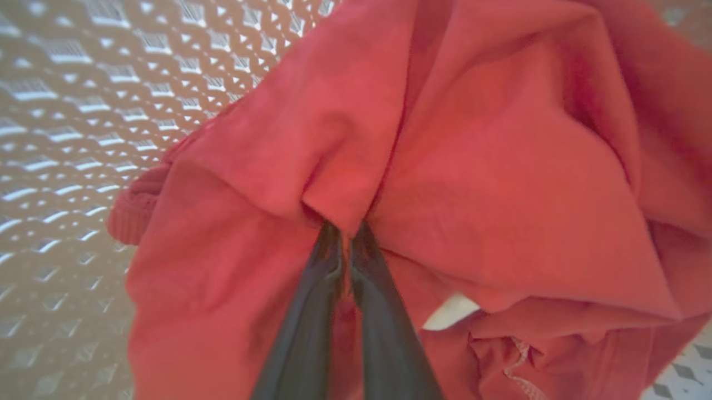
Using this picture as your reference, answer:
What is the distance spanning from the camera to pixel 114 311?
128 millimetres

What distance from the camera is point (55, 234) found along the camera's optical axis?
0.100 m

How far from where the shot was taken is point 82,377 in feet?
0.358

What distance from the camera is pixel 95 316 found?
0.121 metres

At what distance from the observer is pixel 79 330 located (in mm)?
114

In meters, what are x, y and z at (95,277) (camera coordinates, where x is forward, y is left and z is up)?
(0.122, 0.119, -0.040)

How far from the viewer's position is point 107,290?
0.416ft

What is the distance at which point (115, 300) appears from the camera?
0.130m

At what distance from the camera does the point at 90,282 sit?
0.395 ft

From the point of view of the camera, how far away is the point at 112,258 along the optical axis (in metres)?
0.127
